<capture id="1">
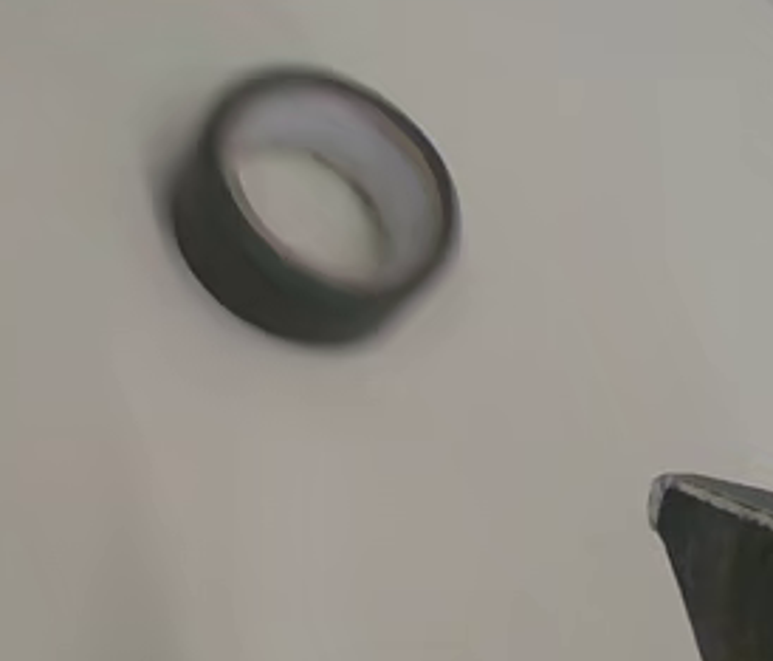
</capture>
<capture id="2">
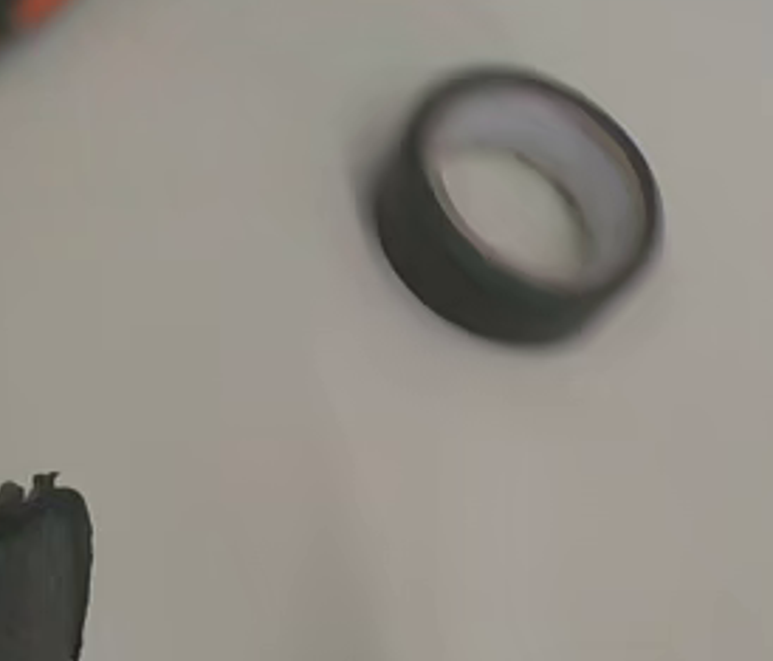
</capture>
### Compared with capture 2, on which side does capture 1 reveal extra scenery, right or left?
right

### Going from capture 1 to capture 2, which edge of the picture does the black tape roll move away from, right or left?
left

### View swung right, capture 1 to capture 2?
no

